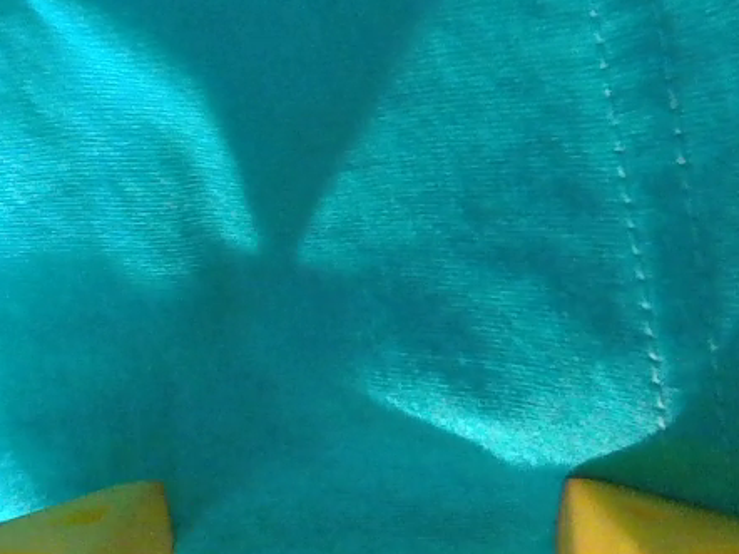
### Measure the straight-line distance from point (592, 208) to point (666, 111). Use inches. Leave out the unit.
0.6

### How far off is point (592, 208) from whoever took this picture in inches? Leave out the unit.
3.3

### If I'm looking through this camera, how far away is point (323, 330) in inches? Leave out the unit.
3.6

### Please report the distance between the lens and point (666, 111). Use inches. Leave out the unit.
3.2

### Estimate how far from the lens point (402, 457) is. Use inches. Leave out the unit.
3.5

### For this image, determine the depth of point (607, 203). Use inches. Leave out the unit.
3.3

